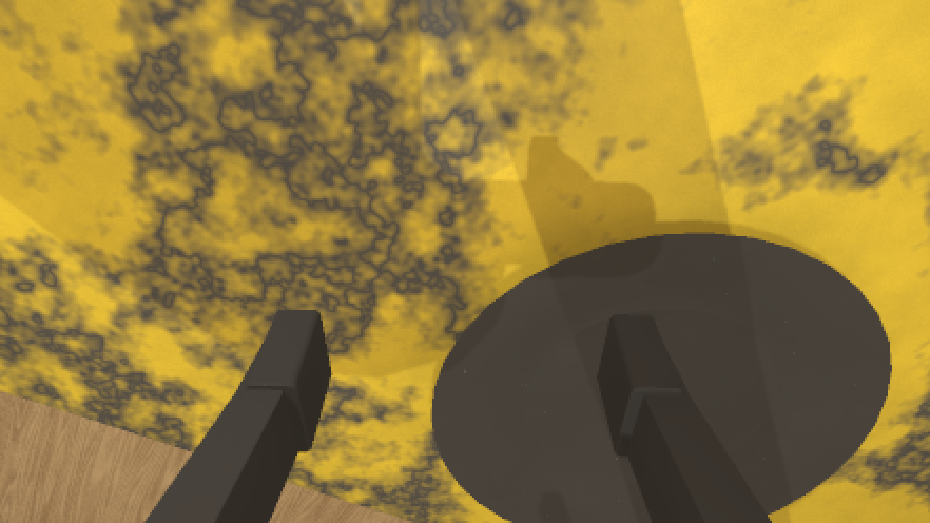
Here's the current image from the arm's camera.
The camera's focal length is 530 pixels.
Prompt: Tell the distance of the fingers tips to the plate at (730, 342). Report lengths in meters.
Response: around 0.221 metres

Prompt: Tell the distance of the fingers tips to the spot at (606, 429). Report lengths in meters.
Response: around 0.240 metres

Prompt: Tell the distance of the fingers tips to the spot at (433, 233). Report lengths in meters.
Response: around 0.139 metres

Prompt: Tell the distance of the fingers tips to the spot at (397, 471). Report lengths in meters.
Response: around 0.272 metres

